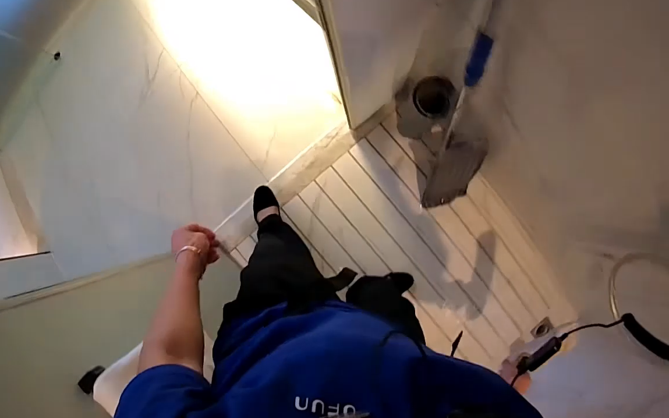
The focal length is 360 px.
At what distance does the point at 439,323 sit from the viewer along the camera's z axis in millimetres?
1217

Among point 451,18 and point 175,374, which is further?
point 451,18

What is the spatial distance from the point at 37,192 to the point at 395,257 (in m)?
1.730

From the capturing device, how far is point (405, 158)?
1.232 metres

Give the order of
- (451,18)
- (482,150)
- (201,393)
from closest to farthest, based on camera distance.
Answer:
(201,393), (451,18), (482,150)

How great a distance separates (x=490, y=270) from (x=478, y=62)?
0.916 m

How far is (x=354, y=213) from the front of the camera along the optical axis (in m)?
1.262

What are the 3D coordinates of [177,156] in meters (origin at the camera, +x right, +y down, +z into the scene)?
(-0.624, -0.202, 1.309)

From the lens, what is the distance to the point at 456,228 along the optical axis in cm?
124.0

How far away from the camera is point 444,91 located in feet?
2.784

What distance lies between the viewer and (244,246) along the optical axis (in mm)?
1298

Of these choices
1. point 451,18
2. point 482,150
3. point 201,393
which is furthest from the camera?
point 482,150

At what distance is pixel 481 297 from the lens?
123.9 centimetres

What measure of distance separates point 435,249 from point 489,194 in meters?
0.277

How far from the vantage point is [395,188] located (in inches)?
49.12

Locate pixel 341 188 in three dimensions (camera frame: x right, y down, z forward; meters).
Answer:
(0.025, -0.073, 1.268)

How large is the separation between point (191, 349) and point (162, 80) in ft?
4.244

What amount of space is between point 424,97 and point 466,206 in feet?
1.682

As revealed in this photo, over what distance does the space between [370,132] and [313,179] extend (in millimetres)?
267

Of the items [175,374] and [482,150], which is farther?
[482,150]

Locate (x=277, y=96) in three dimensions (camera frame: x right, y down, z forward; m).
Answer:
(-0.215, -0.422, 1.286)

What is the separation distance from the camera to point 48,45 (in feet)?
4.179
